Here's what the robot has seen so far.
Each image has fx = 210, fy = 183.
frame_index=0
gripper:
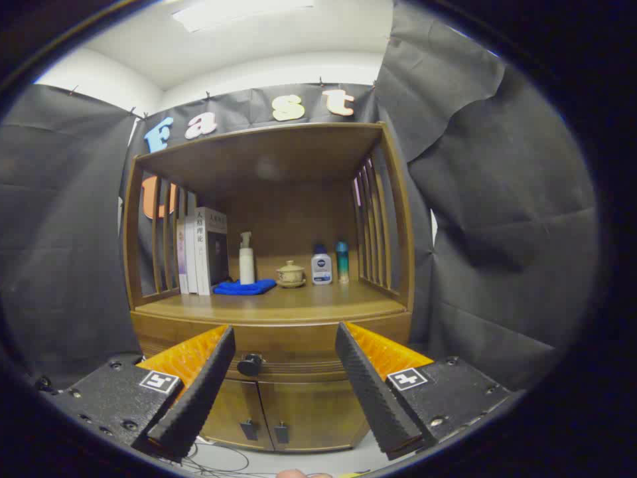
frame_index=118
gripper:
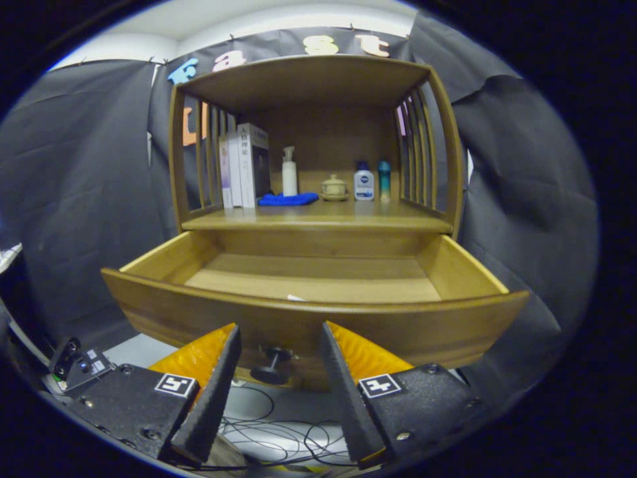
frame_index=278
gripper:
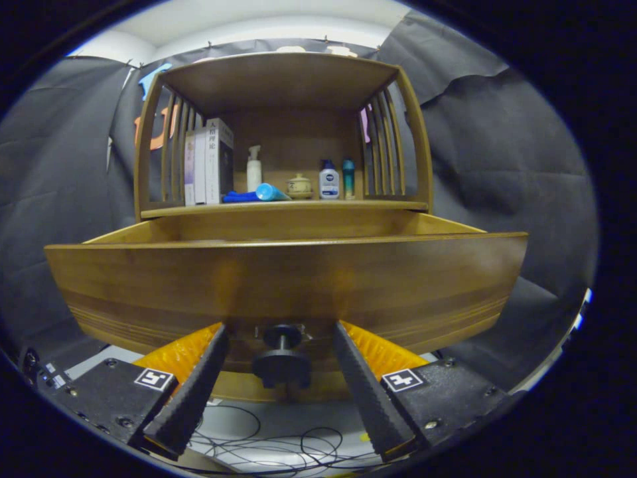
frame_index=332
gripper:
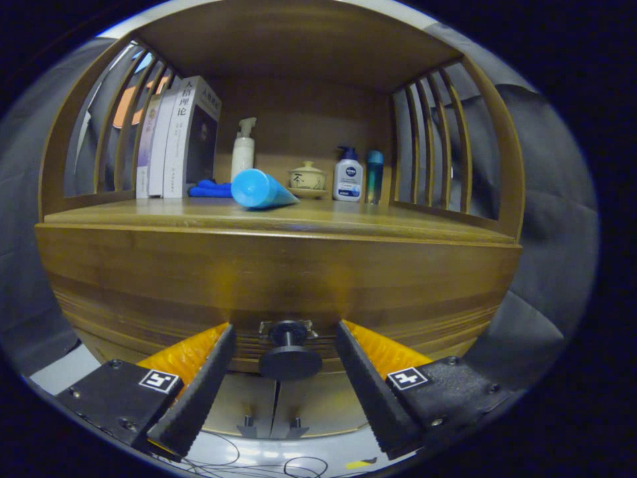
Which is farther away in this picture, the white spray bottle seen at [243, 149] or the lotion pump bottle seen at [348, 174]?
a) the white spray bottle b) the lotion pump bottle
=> b)
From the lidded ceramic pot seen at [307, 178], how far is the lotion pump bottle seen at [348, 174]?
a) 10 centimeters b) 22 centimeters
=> a)
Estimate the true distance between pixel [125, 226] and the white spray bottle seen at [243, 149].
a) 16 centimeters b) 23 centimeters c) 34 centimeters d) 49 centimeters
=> c)
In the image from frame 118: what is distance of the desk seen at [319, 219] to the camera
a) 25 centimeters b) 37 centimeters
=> b)
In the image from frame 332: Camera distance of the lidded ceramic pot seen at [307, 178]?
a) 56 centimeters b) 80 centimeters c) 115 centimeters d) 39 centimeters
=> d)
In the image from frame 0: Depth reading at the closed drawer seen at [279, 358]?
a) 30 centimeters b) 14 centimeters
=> a)
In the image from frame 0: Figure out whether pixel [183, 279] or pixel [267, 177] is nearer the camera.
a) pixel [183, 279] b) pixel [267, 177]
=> a)
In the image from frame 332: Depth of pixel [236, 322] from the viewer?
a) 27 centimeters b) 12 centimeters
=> b)
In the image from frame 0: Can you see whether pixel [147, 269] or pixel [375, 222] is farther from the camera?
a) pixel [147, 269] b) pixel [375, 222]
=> a)
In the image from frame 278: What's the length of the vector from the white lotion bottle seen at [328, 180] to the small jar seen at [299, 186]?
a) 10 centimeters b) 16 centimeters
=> a)
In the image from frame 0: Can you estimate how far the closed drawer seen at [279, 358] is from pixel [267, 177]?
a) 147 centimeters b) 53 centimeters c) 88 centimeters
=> b)
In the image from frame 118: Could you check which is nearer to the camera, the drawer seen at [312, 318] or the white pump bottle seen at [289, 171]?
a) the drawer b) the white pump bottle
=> a)
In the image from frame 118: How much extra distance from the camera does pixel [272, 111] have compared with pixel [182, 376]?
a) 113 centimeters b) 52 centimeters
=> b)
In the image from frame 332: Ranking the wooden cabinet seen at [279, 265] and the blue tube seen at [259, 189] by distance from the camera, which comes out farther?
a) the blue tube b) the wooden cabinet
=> a)
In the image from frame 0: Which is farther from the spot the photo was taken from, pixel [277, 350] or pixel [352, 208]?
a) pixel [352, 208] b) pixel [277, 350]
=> a)
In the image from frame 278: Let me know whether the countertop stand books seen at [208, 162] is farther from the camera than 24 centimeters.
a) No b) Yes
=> b)
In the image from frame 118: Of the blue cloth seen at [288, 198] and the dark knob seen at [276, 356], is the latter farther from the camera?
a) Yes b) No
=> b)
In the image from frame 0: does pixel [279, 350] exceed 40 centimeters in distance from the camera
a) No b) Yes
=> a)
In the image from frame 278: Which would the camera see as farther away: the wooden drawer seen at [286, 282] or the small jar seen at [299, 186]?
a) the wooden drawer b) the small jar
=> b)
